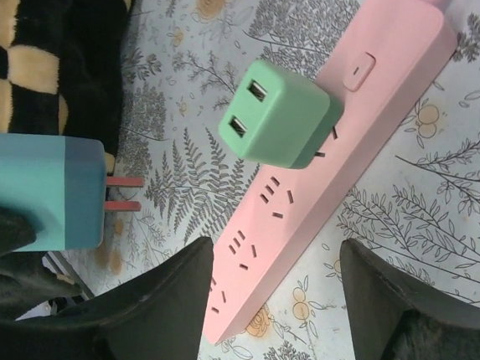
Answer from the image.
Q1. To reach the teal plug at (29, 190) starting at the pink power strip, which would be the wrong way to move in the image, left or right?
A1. right

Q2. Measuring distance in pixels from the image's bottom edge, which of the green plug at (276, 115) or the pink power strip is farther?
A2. the green plug

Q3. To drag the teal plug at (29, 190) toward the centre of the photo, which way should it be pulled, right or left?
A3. right

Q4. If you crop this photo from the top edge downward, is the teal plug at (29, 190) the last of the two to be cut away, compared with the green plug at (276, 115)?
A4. yes

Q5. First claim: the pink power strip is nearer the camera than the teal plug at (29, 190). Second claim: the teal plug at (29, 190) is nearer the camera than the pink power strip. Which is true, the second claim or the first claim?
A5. the second claim

